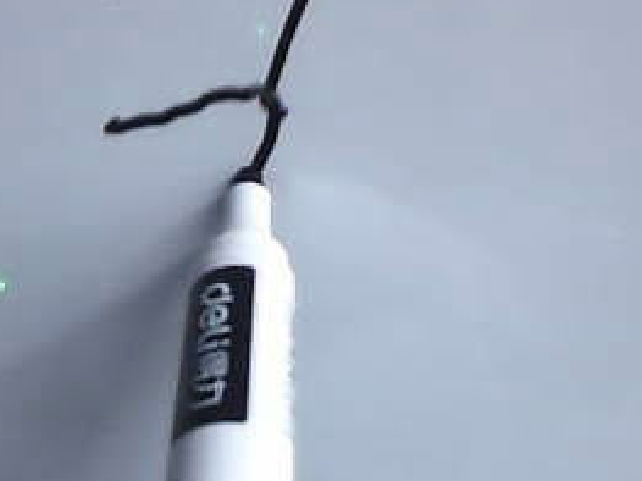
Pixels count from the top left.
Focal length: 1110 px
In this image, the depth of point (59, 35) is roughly 17.5 centimeters.
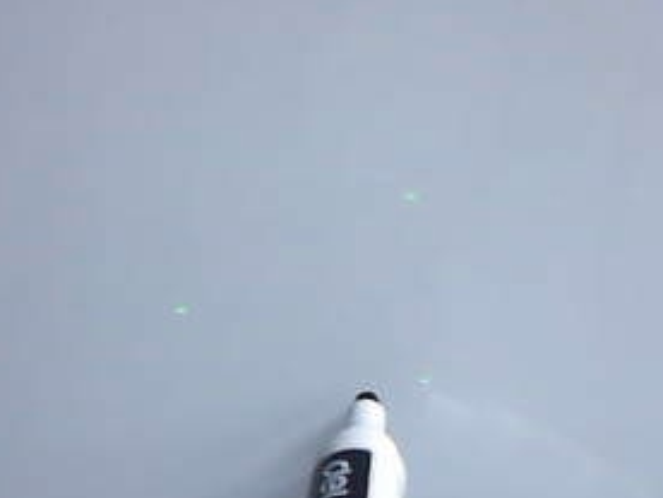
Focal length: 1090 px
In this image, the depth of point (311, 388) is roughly 20.2 centimeters.
